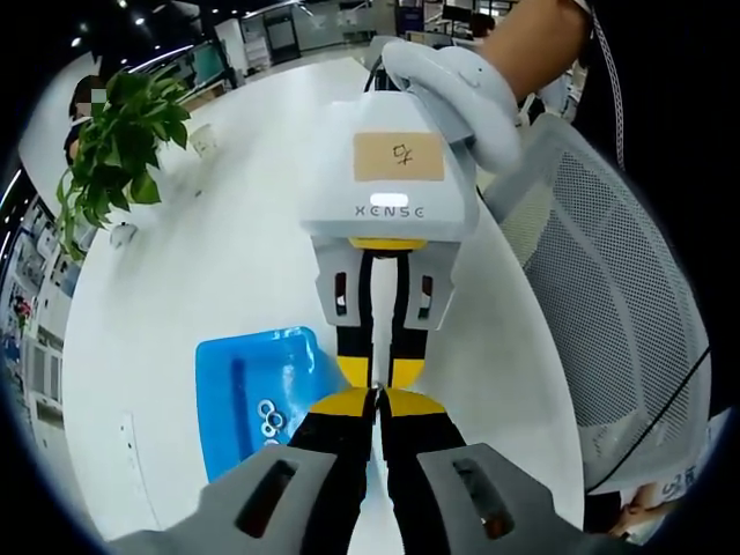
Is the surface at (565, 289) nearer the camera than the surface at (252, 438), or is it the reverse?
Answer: the surface at (252, 438)
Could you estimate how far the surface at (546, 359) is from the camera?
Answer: ~19.8 cm
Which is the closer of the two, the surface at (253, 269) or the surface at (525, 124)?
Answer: the surface at (253, 269)
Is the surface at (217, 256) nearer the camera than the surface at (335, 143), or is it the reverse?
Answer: the surface at (335, 143)
